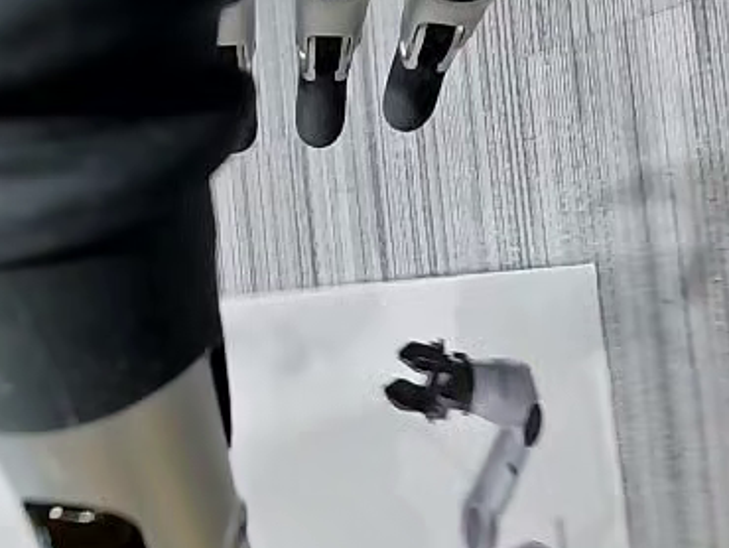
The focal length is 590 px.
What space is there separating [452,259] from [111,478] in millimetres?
710

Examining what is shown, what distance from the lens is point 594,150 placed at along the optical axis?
0.672 metres

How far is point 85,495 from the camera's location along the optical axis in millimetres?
70

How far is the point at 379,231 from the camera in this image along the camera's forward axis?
0.819 meters

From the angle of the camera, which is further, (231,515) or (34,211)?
(231,515)

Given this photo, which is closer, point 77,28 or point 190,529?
point 77,28

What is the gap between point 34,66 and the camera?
47 mm

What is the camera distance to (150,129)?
0.056 metres

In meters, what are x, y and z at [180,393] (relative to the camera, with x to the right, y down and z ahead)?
(-0.023, 0.015, 0.073)

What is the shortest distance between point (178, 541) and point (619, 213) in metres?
0.663

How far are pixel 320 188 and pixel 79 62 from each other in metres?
0.833

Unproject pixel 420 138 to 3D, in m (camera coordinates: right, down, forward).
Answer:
(0.070, -0.176, 0.777)

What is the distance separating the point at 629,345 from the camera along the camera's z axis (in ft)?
2.234

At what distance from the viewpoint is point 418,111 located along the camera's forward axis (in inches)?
6.61

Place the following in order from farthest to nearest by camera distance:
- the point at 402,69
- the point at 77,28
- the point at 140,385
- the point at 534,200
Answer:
the point at 534,200 → the point at 402,69 → the point at 140,385 → the point at 77,28

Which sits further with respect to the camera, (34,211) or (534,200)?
(534,200)

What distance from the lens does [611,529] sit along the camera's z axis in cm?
69.8

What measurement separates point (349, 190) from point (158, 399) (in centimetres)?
78.1

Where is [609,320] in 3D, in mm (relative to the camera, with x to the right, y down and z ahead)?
(259, 47, 688)

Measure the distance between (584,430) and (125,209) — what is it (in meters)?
0.690

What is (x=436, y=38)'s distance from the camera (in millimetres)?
143

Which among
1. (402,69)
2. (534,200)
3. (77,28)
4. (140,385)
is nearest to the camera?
(77,28)
